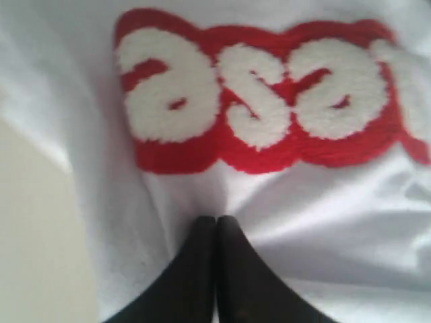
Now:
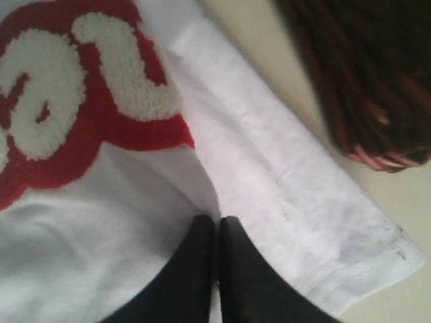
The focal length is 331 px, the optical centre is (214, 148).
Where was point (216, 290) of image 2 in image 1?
on the gripper
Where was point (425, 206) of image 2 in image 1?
out of view
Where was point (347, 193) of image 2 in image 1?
out of view
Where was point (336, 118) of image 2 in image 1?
out of view
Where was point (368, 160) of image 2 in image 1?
out of view
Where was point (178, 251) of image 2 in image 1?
on the gripper
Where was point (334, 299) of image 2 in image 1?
out of view
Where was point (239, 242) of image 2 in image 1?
on the gripper
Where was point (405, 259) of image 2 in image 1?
out of view
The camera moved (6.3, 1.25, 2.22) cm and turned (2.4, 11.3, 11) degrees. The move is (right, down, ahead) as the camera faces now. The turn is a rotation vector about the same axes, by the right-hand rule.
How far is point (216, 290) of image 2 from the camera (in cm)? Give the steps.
Same point in image 1: it moves with the camera, so can't triangulate
Estimated depth: about 10.3 cm
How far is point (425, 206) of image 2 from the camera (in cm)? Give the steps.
Same point in image 1: out of view, so can't triangulate
Estimated depth: about 21.2 cm
